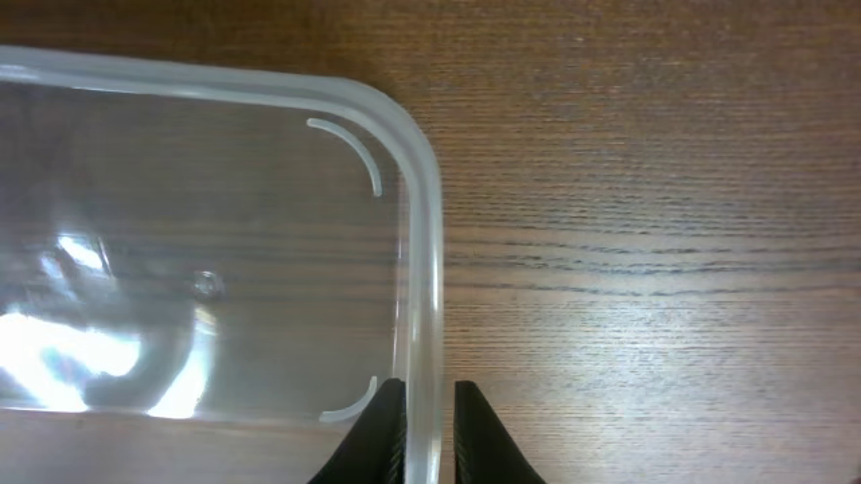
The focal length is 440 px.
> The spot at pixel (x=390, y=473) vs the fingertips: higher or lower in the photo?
lower
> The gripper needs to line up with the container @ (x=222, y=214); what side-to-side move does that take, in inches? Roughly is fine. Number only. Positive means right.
-3
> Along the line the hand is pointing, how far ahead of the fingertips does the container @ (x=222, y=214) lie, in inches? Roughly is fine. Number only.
4
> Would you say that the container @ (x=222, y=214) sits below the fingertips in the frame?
no
